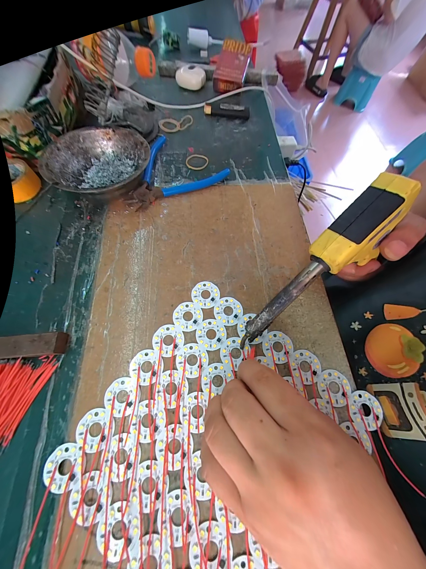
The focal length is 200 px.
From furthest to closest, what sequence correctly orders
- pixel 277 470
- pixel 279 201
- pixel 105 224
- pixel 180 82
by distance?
pixel 180 82 > pixel 279 201 > pixel 105 224 > pixel 277 470

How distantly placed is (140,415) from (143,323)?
0.082 meters

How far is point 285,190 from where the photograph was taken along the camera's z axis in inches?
11.33

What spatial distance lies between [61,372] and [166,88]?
1.653 ft

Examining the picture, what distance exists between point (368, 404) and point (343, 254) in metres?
0.145

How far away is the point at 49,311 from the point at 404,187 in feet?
1.086

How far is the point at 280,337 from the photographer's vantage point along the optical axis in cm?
20.3

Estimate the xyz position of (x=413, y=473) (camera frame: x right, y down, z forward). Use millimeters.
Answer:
(167, 157, 163)

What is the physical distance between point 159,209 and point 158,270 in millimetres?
92

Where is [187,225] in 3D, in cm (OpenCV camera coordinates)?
(-3.3, -7.7, 25.6)

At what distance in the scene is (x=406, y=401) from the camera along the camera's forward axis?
166mm

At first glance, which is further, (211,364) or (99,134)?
(99,134)

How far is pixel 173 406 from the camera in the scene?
17.6 cm

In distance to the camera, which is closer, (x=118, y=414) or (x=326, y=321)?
(x=118, y=414)

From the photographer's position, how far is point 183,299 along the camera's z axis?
0.215 metres

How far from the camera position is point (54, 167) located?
0.249 m

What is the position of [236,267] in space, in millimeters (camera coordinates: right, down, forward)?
(28, -21, 235)

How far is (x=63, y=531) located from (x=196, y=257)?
0.818ft

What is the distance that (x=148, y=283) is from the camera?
0.722 feet

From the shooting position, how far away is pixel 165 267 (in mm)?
230

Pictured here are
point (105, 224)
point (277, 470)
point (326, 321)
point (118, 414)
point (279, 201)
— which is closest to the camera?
point (277, 470)

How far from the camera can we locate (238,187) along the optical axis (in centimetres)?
28.6
